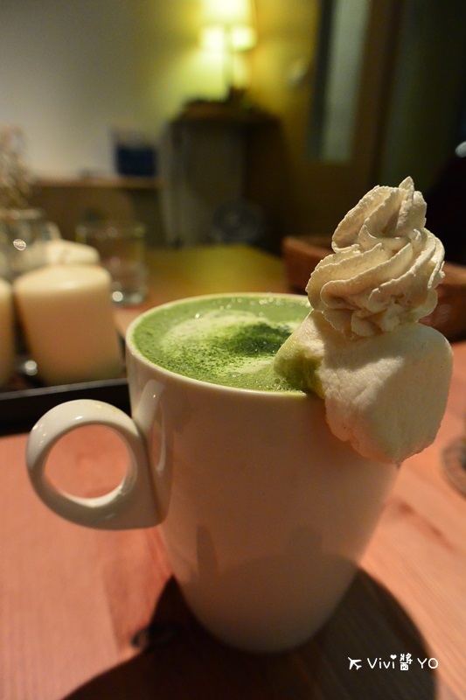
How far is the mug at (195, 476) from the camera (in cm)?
18.9
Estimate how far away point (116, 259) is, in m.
0.565
